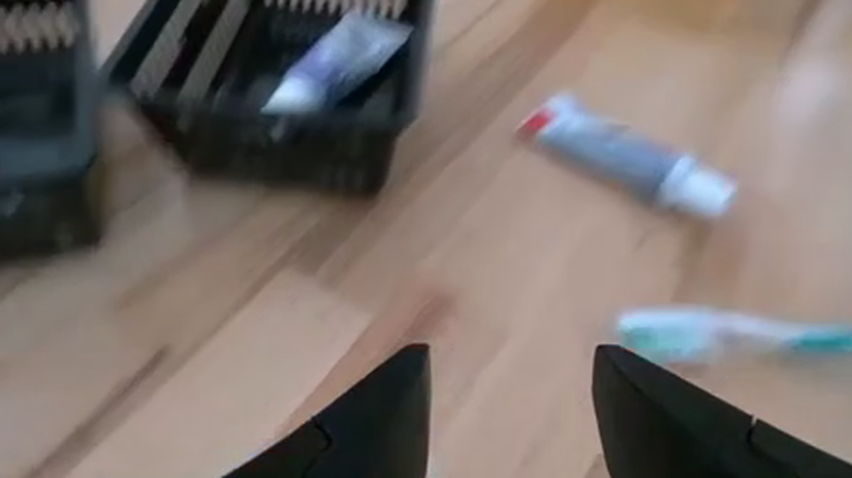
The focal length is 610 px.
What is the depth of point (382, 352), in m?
0.22
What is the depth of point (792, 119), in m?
0.33
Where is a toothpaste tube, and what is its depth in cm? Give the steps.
Position in the image: (662, 174)
Opposite edges: (536, 112), (726, 208)
Size in pixels = √((726 - 536)² + (208 - 112)²) = 213 px
Actual size ≈ 10.1 cm
Distance from the camera = focal length · actual size / size in pixels = 610 · 10.1 / 213 = 28.9 cm
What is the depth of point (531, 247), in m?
0.26
